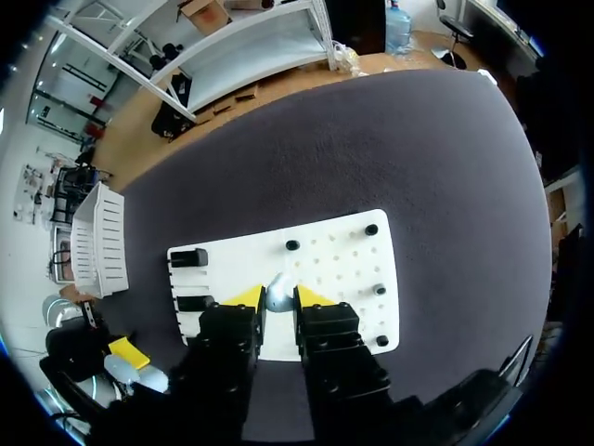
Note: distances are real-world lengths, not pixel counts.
Based on this photo, what's the distance between the spot at (414, 163) and the spot at (376, 317)?
17.2 centimetres
Compute the depth of the spot at (182, 233) in camera coordinates.
26.4 centimetres
Depth-wise, the spot at (376, 317) or the spot at (230, 296): which comes first?
The spot at (376, 317)
please estimate depth for the spot at (131, 201)
33.1 centimetres
The spot at (242, 213): less than 45 centimetres from camera?
Yep
